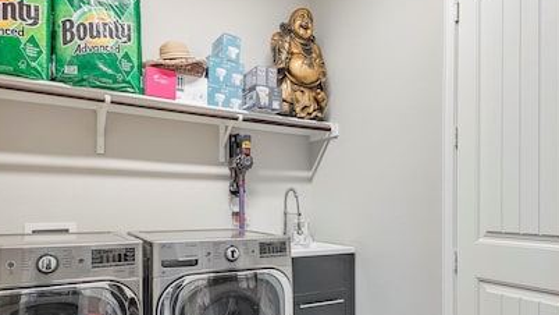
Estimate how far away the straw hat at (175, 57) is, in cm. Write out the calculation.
Edges: (144, 62), (205, 74)
Real size ~ 36.4 cm
Size in pixels = sqrt((205 - 144)**2 + (74 - 62)**2) = 62 px
Focal length ~ 380 px
Distance = focal length * real size / size in pixels = 380 * 36.4 / 62 = 223.1 cm
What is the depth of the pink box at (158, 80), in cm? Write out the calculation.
Edges: (143, 82), (177, 82)
Real size ~ 19.4 cm
Size in pixels = 177 - 143 = 34 px
Distance = focal length * real size / size in pixels = 380 * 19.4 / 34 = 216.8 cm
